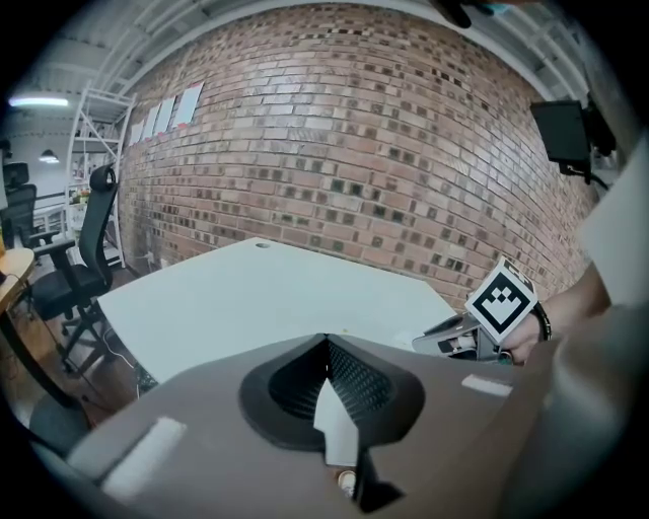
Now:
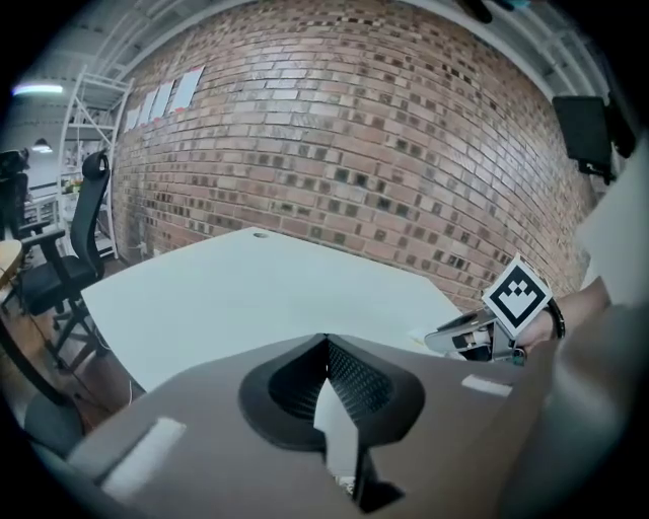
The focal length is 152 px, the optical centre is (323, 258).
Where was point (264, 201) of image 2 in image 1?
[265, 212]
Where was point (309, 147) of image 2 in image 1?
[306, 160]
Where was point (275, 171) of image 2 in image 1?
[275, 184]
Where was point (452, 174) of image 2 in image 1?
[446, 179]
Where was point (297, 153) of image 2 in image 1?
[295, 166]
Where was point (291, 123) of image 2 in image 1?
[288, 137]
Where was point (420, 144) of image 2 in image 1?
[412, 151]
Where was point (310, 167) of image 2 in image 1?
[308, 179]
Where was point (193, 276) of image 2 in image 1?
[200, 284]
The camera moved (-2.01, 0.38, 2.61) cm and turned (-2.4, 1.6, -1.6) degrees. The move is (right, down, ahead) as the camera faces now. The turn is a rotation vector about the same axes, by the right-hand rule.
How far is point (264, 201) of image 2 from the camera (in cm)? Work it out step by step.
Same point in image 1: (265, 212)
Lens distortion: small
Without the rotation = (265, 212) rotated by (2.4, -1.6, 1.6) degrees = (261, 203)
Parallax in x = 261 - 264 = -3 px, too small to triangulate
Depth by eye: about 59.7 cm
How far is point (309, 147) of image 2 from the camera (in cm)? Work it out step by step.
Same point in image 1: (306, 160)
Lens distortion: too large to triangulate
Depth by eye: about 50.9 cm
